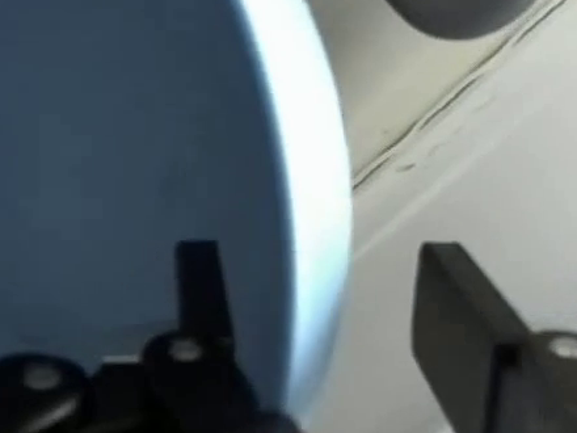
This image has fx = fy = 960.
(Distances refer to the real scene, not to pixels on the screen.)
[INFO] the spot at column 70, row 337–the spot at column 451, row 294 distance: 3.9 inches.
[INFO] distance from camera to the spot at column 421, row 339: 6.9 inches.
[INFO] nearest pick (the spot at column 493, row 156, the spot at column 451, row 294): The spot at column 451, row 294.
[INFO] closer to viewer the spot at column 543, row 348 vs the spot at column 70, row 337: The spot at column 543, row 348.
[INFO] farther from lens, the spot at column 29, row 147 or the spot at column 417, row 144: The spot at column 417, row 144.
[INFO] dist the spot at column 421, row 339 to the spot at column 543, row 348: 1.7 inches.
